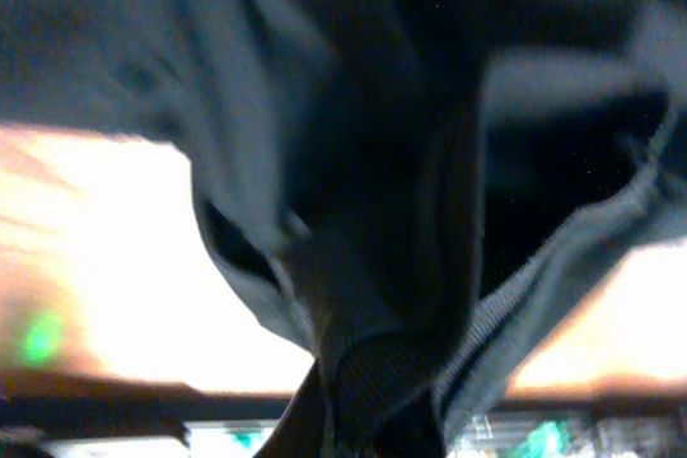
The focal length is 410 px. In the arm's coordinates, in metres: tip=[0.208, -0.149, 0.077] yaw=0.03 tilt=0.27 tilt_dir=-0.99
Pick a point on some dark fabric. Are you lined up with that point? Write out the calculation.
Dark fabric: at (414, 138)
Where the gripper would land: (312, 182)
Gap right in the image ≈ 0.038 m
Gap up in the image ≈ 0.017 m
Image right, in the arm's axes = (cos(yaw), sin(yaw)) = (cos(0.03), sin(0.03)) = (1.000, 0.030)
Image up, in the arm's axes = (-sin(yaw), cos(yaw)) = (-0.030, 1.000)
Move = gap right × image right + gap up × image up = 0.038 × (1.000, 0.030) + 0.017 × (-0.030, 1.000) = (0.037, 0.018) m
Target = tip + move = (0.208, -0.149) + (0.037, 0.018) = (0.245, -0.131) m
Distance to move = √(0.037² + 0.018²) = 0.041 m
Lined up (within 0.02 m)? 0.041 ≥ 0.02, so no
